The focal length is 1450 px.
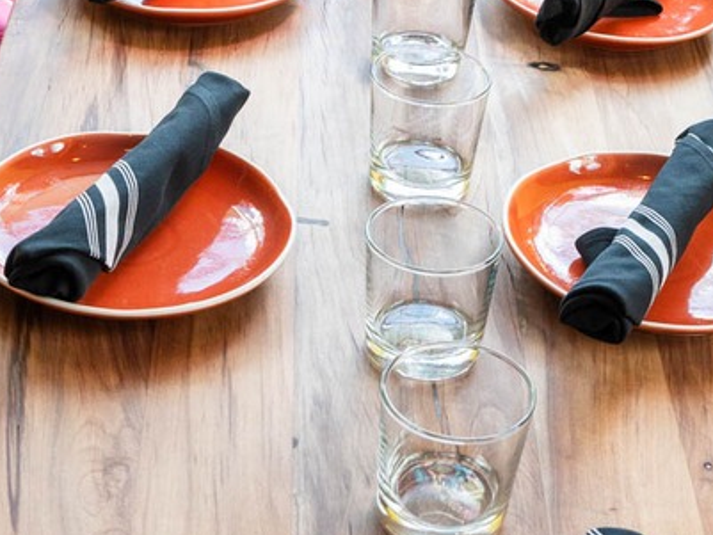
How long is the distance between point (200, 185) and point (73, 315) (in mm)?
190

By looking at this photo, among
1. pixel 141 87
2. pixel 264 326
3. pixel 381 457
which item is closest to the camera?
pixel 381 457

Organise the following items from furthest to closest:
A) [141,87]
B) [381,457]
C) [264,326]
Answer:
1. [141,87]
2. [264,326]
3. [381,457]

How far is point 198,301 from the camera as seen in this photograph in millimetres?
1068

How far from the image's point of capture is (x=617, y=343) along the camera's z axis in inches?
41.7

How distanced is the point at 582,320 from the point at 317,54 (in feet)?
1.69

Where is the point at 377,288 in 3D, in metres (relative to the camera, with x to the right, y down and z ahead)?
(0.02, 0.01, 1.02)

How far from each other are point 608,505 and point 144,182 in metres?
0.43

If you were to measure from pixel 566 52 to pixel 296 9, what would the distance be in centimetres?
28

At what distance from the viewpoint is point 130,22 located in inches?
58.3

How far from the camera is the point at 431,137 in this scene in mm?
1209

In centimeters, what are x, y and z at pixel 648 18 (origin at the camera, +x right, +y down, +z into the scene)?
(31, -27, 153)

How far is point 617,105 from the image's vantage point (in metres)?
1.39

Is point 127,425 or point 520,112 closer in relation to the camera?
point 127,425

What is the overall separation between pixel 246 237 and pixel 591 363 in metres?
0.30

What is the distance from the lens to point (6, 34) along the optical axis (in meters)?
1.45

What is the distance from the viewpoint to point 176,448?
3.14 feet

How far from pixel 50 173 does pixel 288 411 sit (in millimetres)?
349

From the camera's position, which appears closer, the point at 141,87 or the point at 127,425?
the point at 127,425

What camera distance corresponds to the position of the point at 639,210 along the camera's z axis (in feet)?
3.66

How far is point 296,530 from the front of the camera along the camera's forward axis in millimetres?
900

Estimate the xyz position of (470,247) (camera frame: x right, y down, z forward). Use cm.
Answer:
(8, -1, 106)
